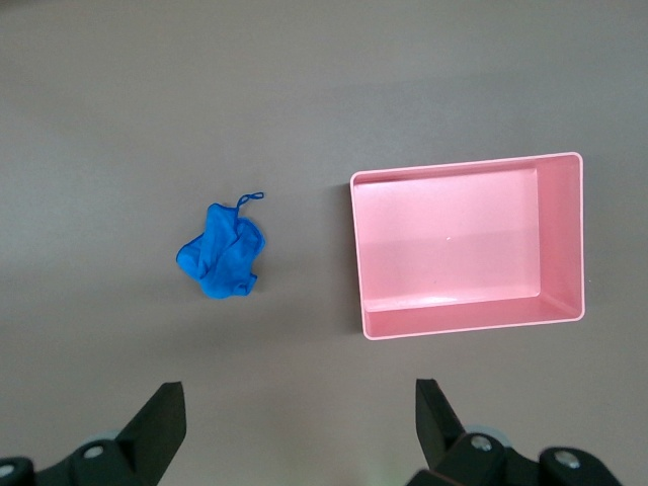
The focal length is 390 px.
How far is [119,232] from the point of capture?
0.649m

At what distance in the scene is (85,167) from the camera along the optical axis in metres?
0.635

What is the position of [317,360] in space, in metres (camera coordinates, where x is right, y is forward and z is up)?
(-0.016, 0.675, -0.201)

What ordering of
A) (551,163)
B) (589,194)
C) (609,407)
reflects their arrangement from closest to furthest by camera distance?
(551,163), (589,194), (609,407)

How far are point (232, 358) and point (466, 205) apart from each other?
471 millimetres

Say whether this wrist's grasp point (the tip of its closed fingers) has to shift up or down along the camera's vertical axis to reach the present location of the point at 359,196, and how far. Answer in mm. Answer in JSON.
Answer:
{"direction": "up", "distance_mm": 137}

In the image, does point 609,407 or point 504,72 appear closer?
point 504,72

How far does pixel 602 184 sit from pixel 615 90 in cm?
14.6

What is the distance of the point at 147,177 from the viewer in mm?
637

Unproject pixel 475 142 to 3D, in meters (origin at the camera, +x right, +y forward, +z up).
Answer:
(0.237, 0.622, 0.163)

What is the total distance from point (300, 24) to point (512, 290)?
54.7cm

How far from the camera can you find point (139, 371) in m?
0.681

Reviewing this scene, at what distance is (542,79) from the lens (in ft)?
1.995

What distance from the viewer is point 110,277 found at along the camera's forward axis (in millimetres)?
660

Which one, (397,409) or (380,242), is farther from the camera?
(397,409)

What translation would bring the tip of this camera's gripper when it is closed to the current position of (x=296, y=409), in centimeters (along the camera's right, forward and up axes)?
(-4.3, 52.4, -23.1)

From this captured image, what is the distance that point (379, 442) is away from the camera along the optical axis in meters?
0.694

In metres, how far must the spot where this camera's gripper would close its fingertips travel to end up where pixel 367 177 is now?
0.463

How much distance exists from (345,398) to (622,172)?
59.0cm

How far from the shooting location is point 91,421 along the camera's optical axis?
69.4 cm

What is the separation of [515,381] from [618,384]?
7.01 inches

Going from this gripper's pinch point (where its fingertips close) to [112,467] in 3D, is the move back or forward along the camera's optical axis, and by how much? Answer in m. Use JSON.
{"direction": "back", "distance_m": 0.068}

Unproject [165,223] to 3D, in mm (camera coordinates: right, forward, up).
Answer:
(-267, 647, 35)

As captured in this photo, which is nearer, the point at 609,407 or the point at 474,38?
the point at 474,38

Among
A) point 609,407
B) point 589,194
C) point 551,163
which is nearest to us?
point 551,163

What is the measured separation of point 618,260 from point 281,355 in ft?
1.923

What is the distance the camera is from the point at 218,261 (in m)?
0.623
